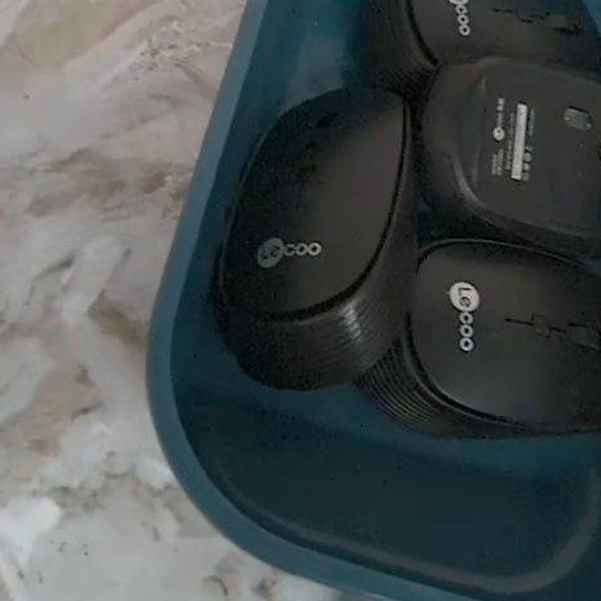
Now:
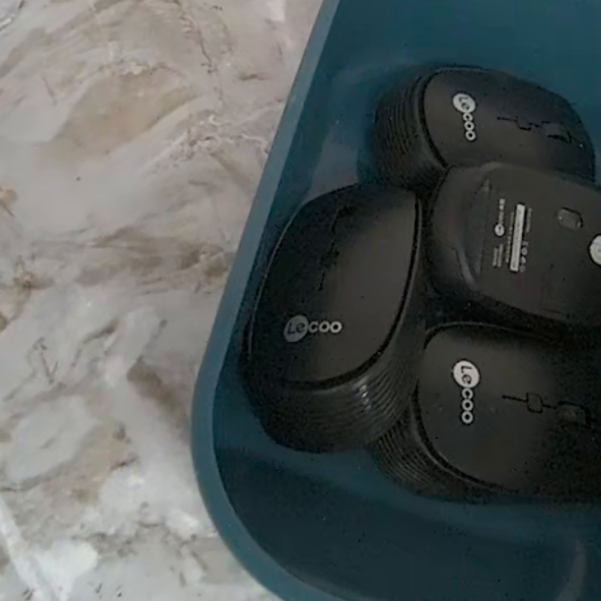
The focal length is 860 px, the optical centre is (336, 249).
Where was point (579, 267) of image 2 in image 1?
[590, 173]
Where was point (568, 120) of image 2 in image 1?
[574, 11]
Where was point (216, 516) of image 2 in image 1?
[181, 467]
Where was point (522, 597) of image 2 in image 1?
[532, 539]
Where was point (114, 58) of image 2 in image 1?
out of view
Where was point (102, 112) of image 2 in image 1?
[52, 22]
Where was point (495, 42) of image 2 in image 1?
out of view
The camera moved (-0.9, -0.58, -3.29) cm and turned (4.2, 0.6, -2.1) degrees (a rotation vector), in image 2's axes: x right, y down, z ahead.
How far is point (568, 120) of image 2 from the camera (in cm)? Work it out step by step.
Same point in image 1: (574, 11)
Lens distortion: small, but non-square pixels can throw off triangulation
Depth: about 37.2 cm
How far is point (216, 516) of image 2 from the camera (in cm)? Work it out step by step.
Same point in image 1: (181, 467)
Lens distortion: small, but non-square pixels can throw off triangulation
Depth: about 22.5 cm
